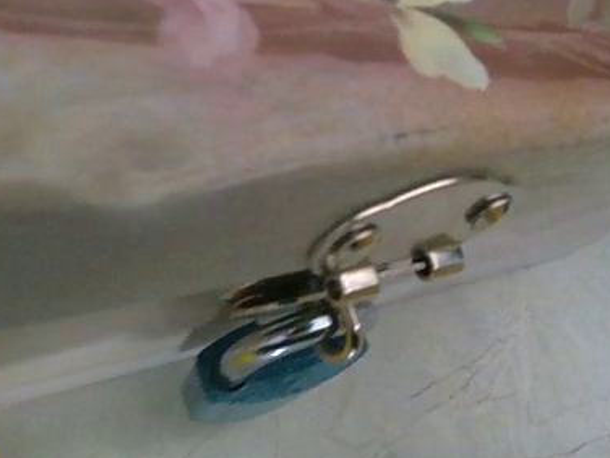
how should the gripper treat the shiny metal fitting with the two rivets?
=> gently, don't pry or force it
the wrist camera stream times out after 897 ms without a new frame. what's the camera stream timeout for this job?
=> 897 ms
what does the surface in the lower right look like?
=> it's a pale, greyish surface with thin crack-like lines running across it.
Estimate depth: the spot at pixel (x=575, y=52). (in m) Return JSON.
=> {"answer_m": 0.062}
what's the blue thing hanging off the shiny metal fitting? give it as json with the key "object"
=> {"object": "padlock"}
